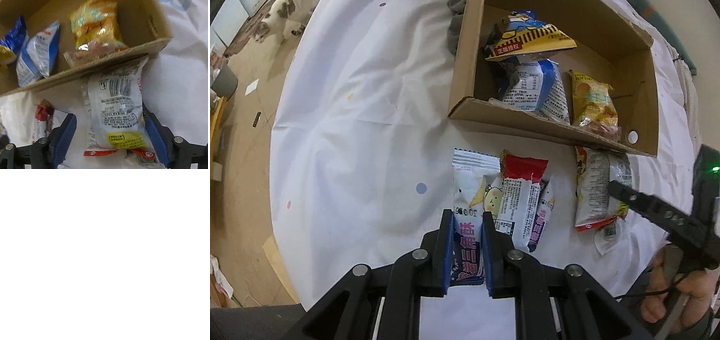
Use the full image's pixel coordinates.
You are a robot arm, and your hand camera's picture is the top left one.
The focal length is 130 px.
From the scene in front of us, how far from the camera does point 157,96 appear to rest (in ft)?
0.452

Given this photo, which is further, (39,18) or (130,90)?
(39,18)

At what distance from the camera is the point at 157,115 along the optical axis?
133mm

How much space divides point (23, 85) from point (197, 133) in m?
0.273

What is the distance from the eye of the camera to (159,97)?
136mm

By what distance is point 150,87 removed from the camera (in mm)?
143

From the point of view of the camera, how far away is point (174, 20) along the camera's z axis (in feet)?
0.457

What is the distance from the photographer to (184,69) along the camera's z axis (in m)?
0.126

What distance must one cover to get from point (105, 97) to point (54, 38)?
15.0cm

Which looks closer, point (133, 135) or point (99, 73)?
point (133, 135)

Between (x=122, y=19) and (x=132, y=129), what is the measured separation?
5.69 inches

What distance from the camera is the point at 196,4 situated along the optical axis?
11.7 cm

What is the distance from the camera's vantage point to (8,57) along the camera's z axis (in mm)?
163

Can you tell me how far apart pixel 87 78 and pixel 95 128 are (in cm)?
5.5

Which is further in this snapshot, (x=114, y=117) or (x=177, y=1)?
(x=177, y=1)

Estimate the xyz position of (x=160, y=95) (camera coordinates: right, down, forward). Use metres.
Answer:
(0.066, 0.013, 0.136)

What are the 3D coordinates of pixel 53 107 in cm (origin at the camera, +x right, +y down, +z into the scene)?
(-8.8, 4.1, 20.5)
